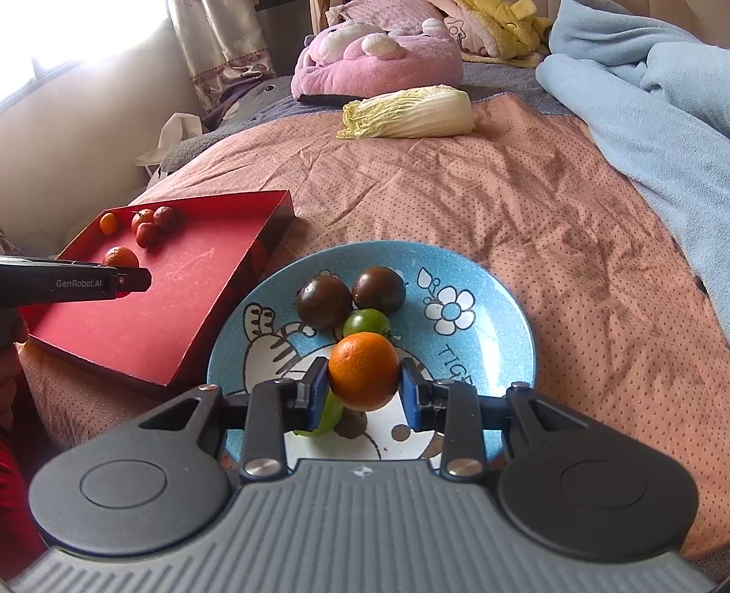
**Question:** Tell me: the blue bowl at x=502, y=292 or the point at x=456, y=110, which is nearer the camera?
**Answer:** The blue bowl at x=502, y=292

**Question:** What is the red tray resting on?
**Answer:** The red tray is resting on the bed, on top of a peach-coloured cover.

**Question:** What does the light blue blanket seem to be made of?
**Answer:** It seems to be made of soft, fluffy fabric.

**Question:** Compute the norm of the vector from the orange at x=363, y=370 to the blue bowl at x=502, y=292.
**Answer:** Approximately 13.4 cm

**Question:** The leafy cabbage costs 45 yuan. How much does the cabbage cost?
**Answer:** The cabbage costs 45 yuan.

**Question:** What depth does the camera see the orange at x=363, y=370 at?
**Answer:** Approximately 12.3 cm

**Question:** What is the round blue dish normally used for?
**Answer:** It is normally used for holding or serving food.

